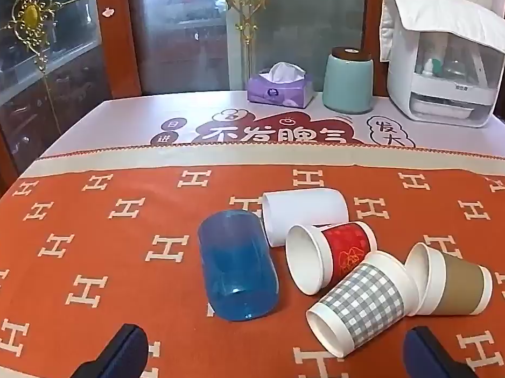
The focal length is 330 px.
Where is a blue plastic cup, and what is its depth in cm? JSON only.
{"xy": [242, 284], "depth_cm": 29.7}
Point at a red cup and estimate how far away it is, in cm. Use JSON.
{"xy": [319, 255], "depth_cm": 30.6}
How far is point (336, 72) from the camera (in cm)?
65.3
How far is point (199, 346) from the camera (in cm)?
30.3
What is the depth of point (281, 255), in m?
0.391
